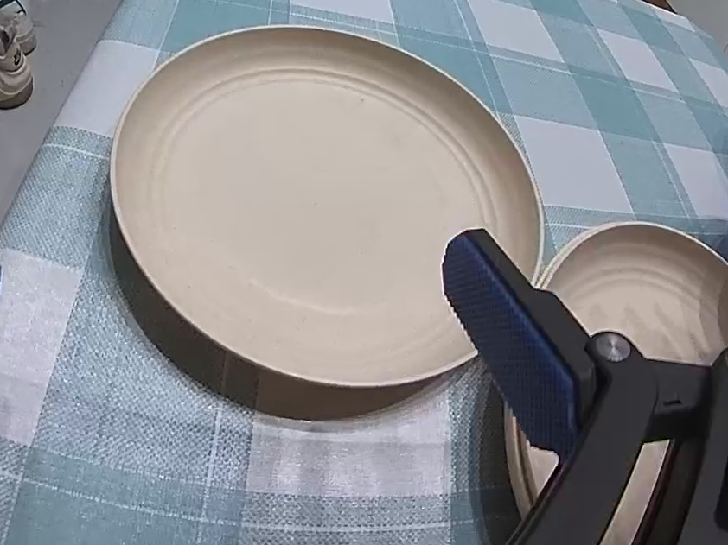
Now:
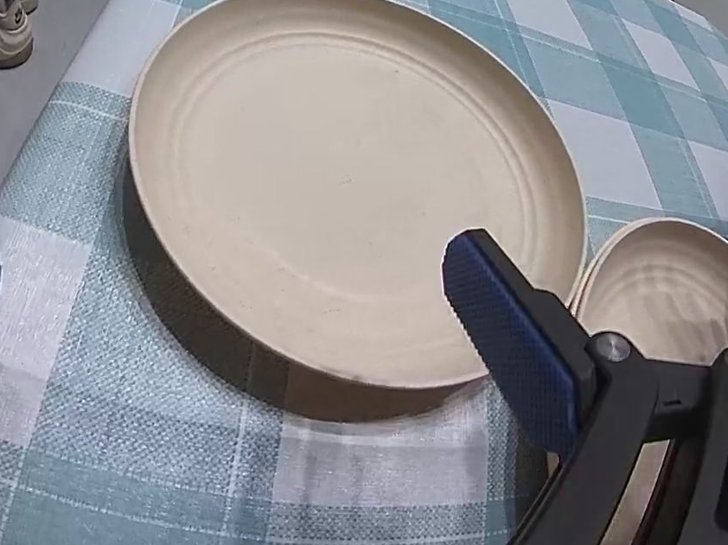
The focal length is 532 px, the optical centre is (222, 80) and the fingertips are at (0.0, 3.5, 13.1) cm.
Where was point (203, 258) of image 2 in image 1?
[180, 280]
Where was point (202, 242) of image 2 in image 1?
[179, 266]
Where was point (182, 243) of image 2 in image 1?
[161, 268]
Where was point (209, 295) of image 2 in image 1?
[185, 313]
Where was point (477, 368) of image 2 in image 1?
[436, 367]
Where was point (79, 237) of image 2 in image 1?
[71, 263]
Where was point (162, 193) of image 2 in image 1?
[143, 225]
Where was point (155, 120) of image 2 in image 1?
[136, 158]
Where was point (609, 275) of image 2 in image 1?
[570, 279]
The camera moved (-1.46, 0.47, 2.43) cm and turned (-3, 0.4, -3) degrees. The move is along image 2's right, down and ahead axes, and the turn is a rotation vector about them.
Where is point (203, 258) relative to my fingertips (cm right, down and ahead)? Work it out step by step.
In image 1: (180, 280)
Lens distortion: too large to triangulate
Estimated depth ≈ 17.1 cm
Right of the camera ≈ -0.6 cm
Down from the camera ≈ 6.0 cm
Offset = (right, down, depth) − fingertips = (-0.6, 6.0, 17.1) − (0.0, 3.5, 13.1) = (-0.6, 2.5, 4.0) cm
Between the fingers? no
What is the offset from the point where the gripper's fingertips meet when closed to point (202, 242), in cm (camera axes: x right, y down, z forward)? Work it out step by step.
In image 1: (179, 266)
Lens distortion: small
Without the rotation = (179, 266) rotated by (3, -0.4, 3) degrees = (167, 233)
Parallax in x = 167 − 202 = -35 px
Pixels from centre = 167 − 222 = -55 px
Depth = (focal length × move right − pixels from centre × move ahead) / parallax = (532 × (-1.46) − (-55) × 2.43) / (-35) = (-776.72 − (-133.65)) / (-35) = -643.07 / (-35) = 18.4 cm
Right of the camera ≈ -0.7 cm
Down from the camera ≈ 5.8 cm
Offset = (right, down, depth) − fingertips = (-0.7, 5.8, 18.4) − (0.0, 3.5, 13.1) = (-0.7, 2.3, 5.3) cm
Between the fingers? no
